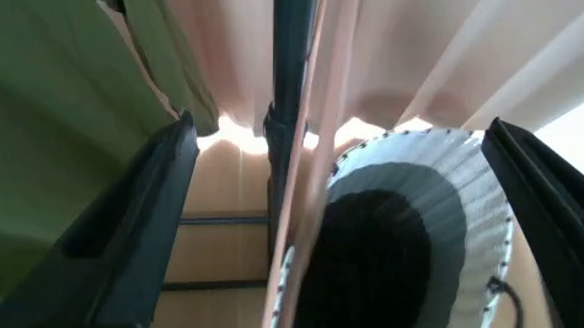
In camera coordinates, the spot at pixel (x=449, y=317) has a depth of 0.71 metres.
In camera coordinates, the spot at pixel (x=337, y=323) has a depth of 0.92 metres.
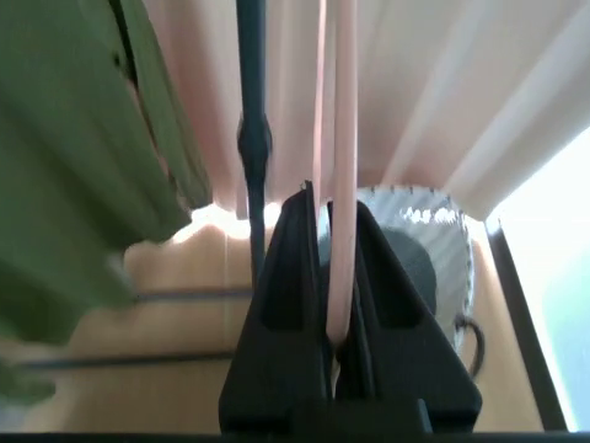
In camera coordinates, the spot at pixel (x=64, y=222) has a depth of 0.46 metres.
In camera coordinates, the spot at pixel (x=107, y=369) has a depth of 0.91 metres.
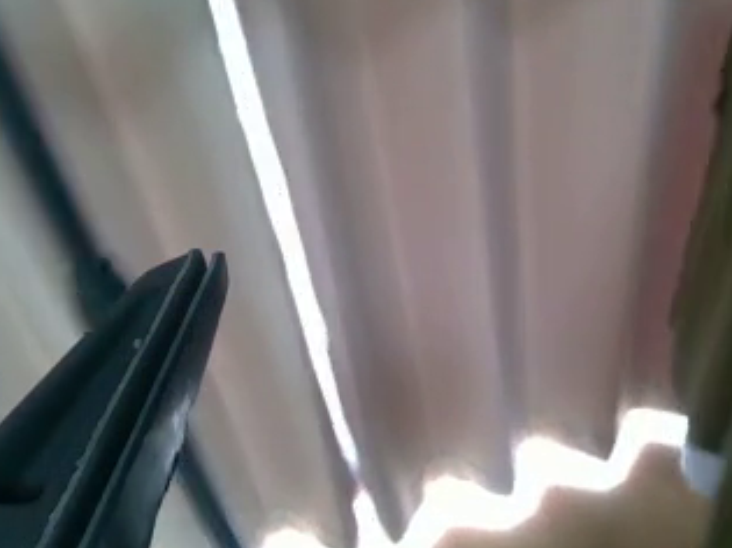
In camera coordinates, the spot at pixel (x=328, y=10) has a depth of 0.56 metres.
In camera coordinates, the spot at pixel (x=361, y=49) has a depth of 0.58 metres.
